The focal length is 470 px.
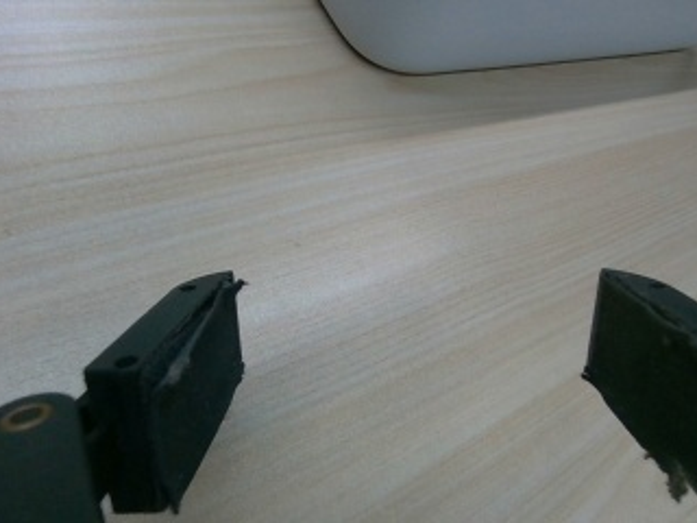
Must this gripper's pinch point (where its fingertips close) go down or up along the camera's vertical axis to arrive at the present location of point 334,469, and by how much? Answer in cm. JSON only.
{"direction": "down", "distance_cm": 4.7}

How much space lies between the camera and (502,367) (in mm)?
155

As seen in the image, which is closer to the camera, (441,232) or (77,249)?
(77,249)

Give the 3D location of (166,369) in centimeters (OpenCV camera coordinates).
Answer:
(-2.6, 1.6, 7.0)

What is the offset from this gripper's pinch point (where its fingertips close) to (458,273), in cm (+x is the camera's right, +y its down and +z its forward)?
(2.3, -0.3, 5.5)

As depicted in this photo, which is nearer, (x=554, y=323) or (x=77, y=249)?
(x=77, y=249)

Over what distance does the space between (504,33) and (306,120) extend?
0.101 meters

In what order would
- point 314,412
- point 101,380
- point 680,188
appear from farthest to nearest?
point 680,188 > point 314,412 > point 101,380

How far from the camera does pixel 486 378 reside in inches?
5.94

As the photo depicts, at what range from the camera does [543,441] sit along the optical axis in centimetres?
14.7

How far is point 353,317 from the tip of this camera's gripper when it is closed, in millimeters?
39

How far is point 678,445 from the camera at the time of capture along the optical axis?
2.76 inches

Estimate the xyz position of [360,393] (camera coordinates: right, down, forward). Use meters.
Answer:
(0.004, 0.038, 0.136)

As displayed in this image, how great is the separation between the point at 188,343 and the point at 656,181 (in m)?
0.252

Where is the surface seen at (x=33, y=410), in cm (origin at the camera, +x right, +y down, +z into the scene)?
(-4.2, 2.0, 6.5)

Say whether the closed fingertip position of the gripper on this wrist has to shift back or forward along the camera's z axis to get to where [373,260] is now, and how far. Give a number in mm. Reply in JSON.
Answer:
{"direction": "forward", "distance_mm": 46}

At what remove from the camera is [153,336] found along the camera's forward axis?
72 millimetres

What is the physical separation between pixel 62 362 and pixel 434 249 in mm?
116

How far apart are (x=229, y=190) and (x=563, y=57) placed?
20.1cm

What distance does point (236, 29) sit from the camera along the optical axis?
0.191 metres

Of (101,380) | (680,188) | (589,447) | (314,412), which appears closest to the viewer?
(101,380)

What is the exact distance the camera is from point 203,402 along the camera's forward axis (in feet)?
0.265

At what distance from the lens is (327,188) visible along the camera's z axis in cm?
16.7

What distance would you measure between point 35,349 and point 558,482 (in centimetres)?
14.9

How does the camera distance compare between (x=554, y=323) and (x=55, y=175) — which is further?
(x=554, y=323)

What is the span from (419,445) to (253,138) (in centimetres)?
11.5

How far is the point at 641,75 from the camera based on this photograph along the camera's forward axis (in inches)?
11.34
